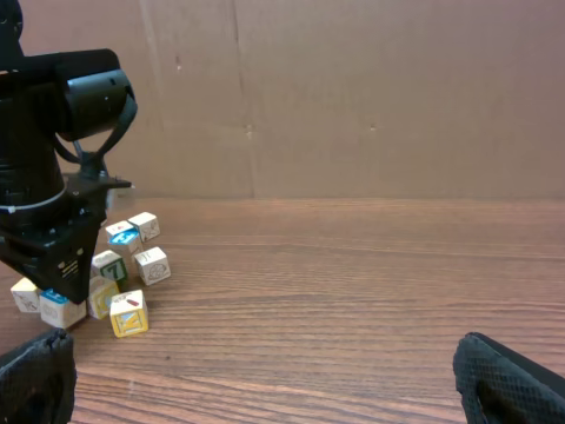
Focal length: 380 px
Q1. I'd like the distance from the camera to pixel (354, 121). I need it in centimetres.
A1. It's roughly 57.5 cm from the lens.

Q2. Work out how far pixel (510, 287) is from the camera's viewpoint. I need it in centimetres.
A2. Around 39.4 cm.

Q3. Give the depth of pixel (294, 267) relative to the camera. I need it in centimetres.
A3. Around 45.7 cm.

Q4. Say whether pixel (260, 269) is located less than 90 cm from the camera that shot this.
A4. Yes.

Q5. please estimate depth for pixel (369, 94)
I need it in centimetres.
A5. The depth is 55.5 cm.

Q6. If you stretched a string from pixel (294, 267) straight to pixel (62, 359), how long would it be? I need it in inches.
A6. Straight line: 14.9 in.

